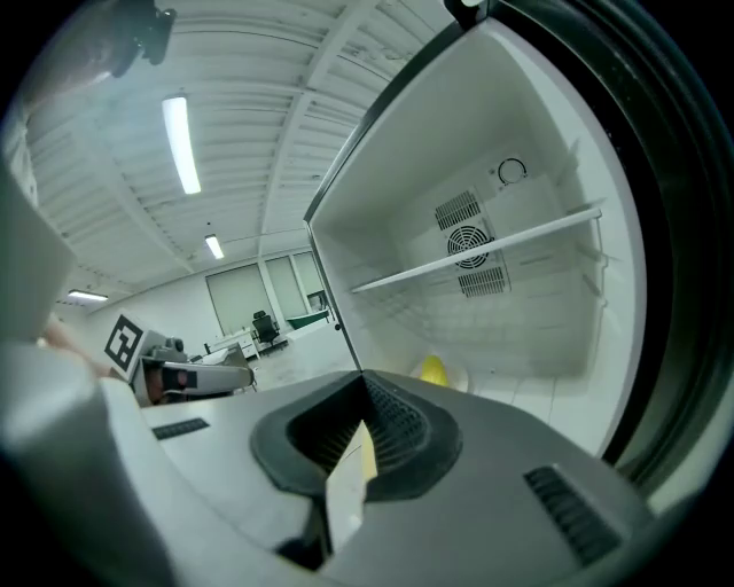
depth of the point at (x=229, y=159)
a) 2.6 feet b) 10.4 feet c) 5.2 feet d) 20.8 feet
c)

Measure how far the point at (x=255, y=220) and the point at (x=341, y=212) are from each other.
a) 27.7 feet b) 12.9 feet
b)

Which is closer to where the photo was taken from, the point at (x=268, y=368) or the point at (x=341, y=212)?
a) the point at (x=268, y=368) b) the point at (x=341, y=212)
b)

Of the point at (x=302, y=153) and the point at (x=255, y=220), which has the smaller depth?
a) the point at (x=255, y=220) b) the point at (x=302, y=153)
b)

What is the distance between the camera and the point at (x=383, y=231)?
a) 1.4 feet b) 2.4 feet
a)

